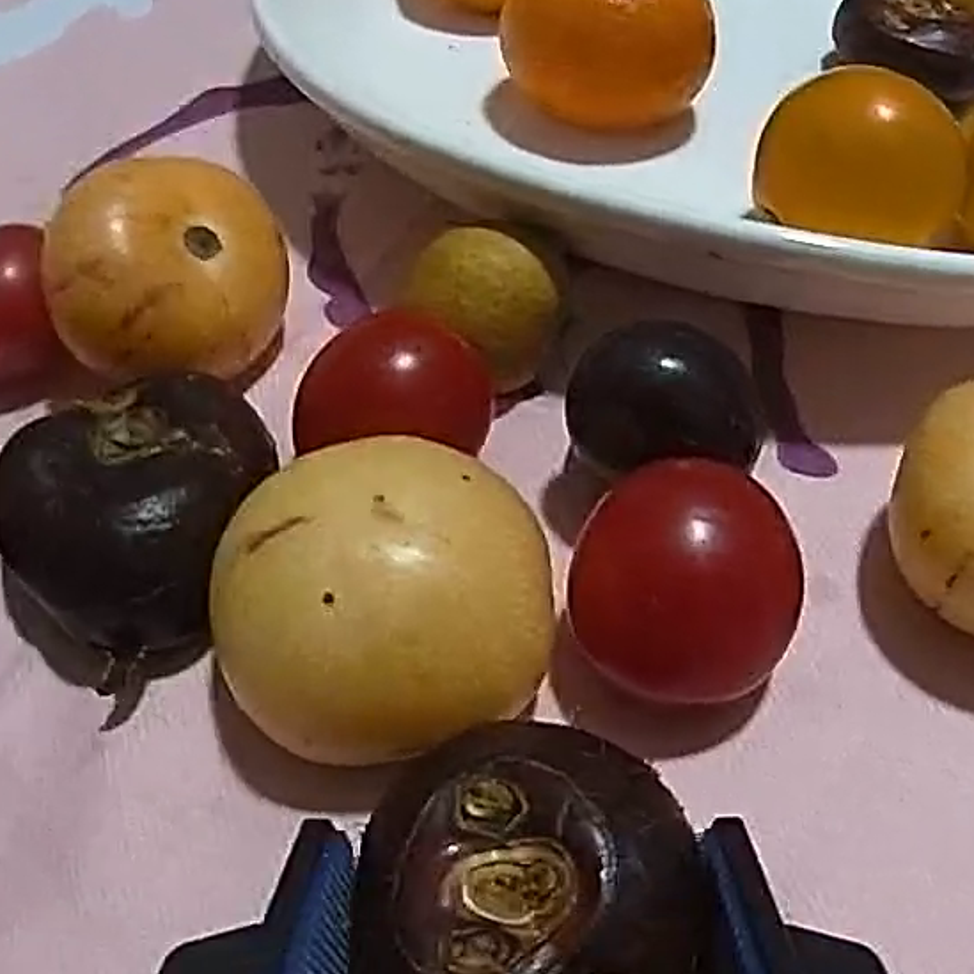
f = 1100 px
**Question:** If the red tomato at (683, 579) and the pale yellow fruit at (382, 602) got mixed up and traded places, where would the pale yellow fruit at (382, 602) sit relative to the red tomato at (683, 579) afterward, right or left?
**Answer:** Right

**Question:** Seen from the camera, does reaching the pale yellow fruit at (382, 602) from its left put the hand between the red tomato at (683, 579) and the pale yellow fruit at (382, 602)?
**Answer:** No

